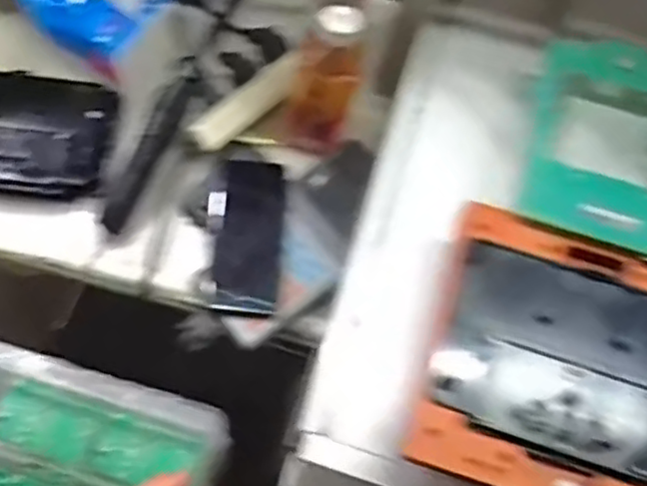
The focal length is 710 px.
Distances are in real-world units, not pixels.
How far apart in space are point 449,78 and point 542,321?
10.36 inches

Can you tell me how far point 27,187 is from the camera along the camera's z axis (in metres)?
0.721

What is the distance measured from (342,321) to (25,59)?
1.566 feet

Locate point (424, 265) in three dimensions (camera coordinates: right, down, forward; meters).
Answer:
(0.080, 0.019, 0.595)

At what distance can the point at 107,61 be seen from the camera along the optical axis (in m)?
0.743

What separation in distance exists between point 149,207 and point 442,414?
0.392 meters

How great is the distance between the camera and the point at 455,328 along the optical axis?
523 mm

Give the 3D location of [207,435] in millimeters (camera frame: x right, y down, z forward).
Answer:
(-112, 185, 666)

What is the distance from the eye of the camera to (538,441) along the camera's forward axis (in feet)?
1.599

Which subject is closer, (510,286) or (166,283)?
(510,286)

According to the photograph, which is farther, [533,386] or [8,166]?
[8,166]

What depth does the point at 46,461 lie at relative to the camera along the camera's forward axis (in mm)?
640

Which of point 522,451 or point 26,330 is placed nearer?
point 522,451

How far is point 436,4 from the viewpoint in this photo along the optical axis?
0.699 m

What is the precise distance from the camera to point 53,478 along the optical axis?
628 mm

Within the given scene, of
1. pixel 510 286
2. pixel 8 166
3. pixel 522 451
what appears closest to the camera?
pixel 522 451

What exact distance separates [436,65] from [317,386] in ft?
1.083

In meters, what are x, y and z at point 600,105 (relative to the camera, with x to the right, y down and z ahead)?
(0.228, -0.114, 0.640)

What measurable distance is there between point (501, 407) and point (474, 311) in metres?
0.069

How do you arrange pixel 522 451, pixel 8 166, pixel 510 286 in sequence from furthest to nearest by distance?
pixel 8 166 > pixel 510 286 > pixel 522 451

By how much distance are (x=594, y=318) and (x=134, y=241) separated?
43.6 cm

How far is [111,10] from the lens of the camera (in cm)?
74.8

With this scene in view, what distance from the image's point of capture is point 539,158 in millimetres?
571
